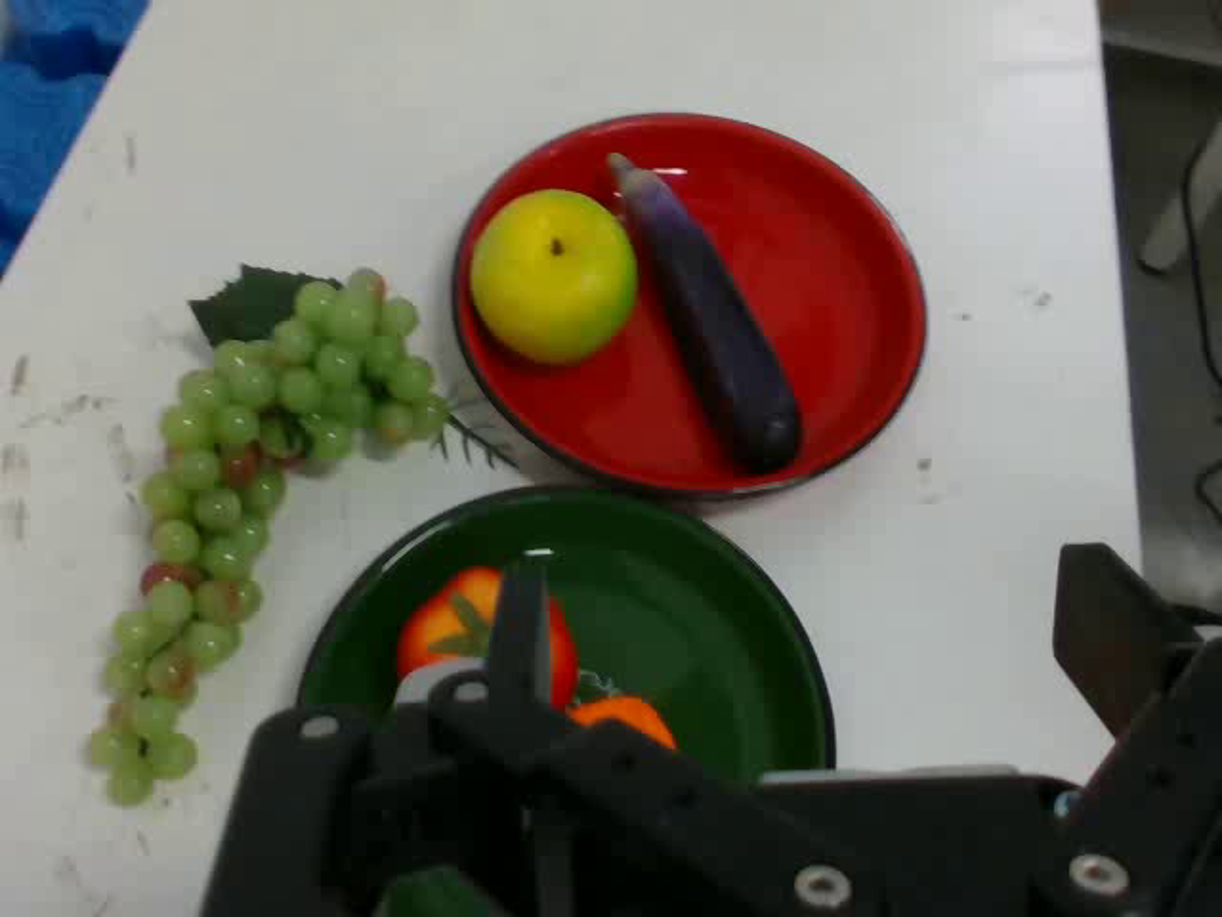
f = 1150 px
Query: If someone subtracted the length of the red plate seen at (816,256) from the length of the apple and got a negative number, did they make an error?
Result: no
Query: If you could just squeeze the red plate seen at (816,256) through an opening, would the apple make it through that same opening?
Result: yes
